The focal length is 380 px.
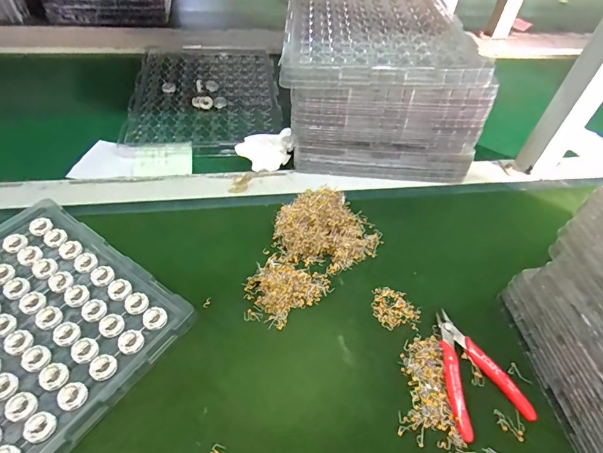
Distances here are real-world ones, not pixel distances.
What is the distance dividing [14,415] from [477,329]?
45.9 cm

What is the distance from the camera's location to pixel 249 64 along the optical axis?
790mm

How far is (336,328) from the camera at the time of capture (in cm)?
42.2

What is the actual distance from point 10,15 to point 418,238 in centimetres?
97.9

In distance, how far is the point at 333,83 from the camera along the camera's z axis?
1.545ft

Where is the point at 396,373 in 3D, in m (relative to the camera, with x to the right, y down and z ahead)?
(0.097, 0.150, 0.392)

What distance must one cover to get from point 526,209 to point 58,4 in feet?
3.263

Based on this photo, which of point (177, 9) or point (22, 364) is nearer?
point (22, 364)

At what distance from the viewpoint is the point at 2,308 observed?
39.4cm

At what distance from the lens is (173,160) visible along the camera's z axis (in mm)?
584

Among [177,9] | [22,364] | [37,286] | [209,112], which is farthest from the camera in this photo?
[177,9]

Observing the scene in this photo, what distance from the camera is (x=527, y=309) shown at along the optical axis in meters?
0.410

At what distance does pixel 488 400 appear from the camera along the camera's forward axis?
382 millimetres

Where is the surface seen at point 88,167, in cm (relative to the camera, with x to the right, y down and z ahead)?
(-31.5, -8.7, 56.9)

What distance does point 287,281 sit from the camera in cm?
42.9

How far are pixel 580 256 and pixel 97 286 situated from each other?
476mm

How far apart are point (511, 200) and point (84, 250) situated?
22.74 inches

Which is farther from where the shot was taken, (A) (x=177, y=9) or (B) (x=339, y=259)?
(A) (x=177, y=9)

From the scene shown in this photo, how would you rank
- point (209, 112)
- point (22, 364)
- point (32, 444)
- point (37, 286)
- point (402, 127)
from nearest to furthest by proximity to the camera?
1. point (32, 444)
2. point (22, 364)
3. point (37, 286)
4. point (402, 127)
5. point (209, 112)

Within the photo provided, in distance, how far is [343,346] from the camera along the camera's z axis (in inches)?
16.15

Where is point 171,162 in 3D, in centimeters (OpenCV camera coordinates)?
(-19.6, -9.7, 58.1)

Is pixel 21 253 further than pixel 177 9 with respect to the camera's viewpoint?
No

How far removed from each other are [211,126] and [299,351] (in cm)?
40.6
